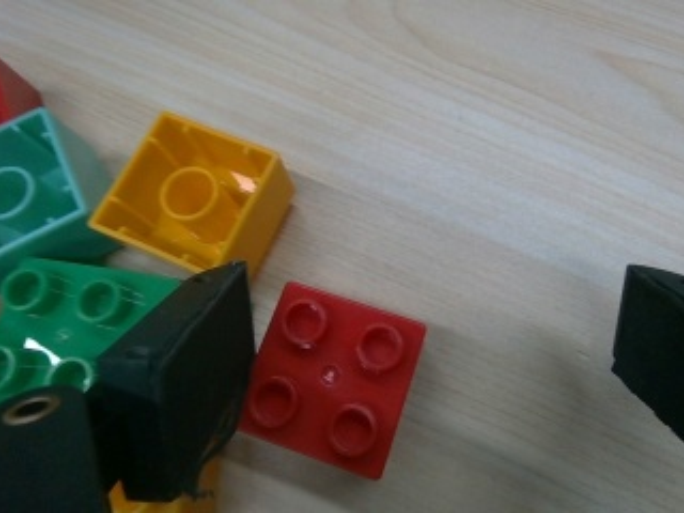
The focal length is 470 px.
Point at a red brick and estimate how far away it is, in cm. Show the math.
Position in the image: (330, 379)
Endpoints: (307, 454), (356, 301)
Span in the image = sqrt((356 - 307)**2 + (454 - 301)**2) = 161 px
True span ~ 3.2 cm
Depth = focal length * true span / span in the image = 470 * 3.2 / 161 = 9.3 cm
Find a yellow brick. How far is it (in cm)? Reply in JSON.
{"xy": [195, 197], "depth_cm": 10.9}
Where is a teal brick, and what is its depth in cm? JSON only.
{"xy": [9, 197], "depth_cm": 11.0}
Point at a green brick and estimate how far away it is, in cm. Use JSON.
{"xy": [78, 311], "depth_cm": 9.3}
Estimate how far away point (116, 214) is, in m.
0.104
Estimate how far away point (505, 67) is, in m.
0.139
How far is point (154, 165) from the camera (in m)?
0.110
